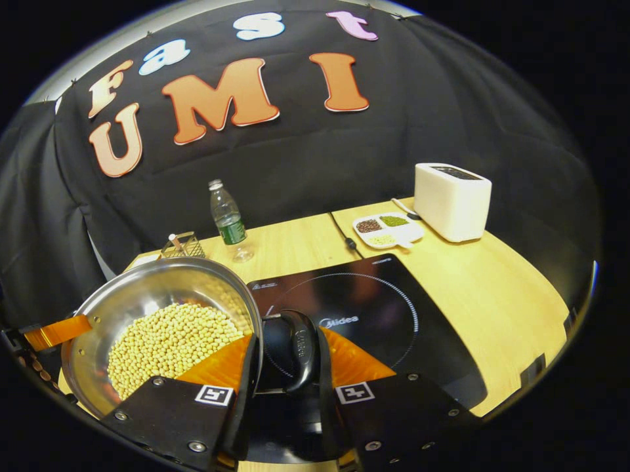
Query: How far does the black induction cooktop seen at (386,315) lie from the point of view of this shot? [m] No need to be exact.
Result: About 0.23 m from the camera.
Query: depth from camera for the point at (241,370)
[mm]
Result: Approximately 81 mm.
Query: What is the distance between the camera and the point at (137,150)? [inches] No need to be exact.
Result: That's 18 in.
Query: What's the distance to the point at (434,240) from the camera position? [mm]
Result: 423 mm.
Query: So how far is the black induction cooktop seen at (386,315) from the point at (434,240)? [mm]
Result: About 287 mm, straight-line.
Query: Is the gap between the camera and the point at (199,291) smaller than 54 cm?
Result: Yep.
